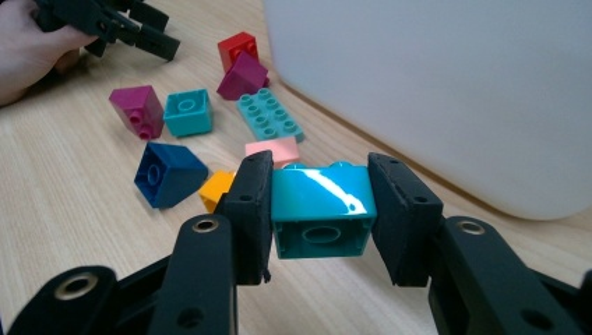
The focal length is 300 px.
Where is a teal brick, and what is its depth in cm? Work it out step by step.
Position in the image: (270, 122)
Edge pixels: (252, 133), (284, 108)
Apparent span = √((284 − 252)² + (133 − 108)²) = 41 px
Physical span ≈ 3.2 cm
Distance from the camera = focal length × physical span ÷ apparent span = 300 × 3.2 ÷ 41 = 23.4 cm
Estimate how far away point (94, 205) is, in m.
0.205
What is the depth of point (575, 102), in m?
0.111
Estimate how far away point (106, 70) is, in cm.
32.8
